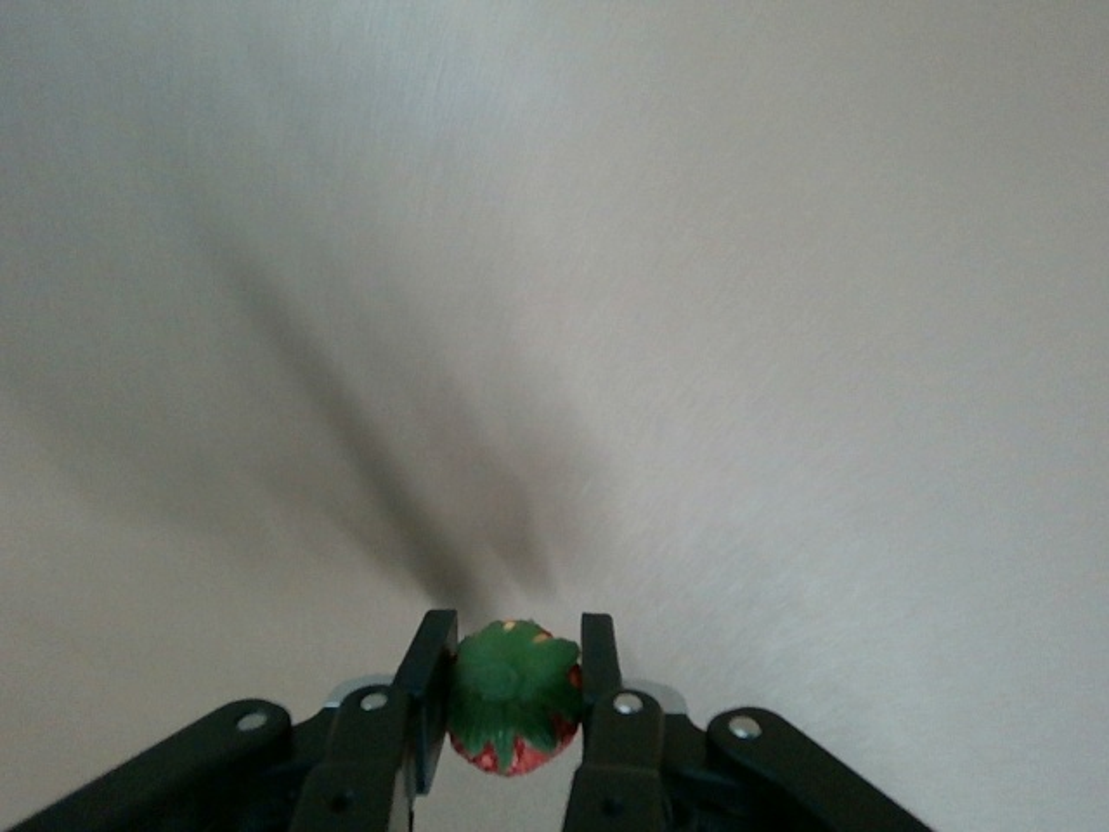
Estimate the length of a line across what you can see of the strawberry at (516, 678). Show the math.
Real size ~ 2.9 cm
Opposite edges: (516, 621), (516, 775)
Size in pixels = 775 - 621 = 154 px
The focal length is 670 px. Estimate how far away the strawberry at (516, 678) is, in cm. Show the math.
Depth = focal length * real size / size in pixels = 670 * 2.9 / 154 = 12.6 cm
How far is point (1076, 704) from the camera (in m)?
0.200
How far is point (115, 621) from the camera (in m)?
0.180
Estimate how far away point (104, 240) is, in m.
0.168
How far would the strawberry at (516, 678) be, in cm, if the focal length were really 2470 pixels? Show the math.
Depth = focal length * real size / size in pixels = 2470 * 2.9 / 154 = 46.5 cm
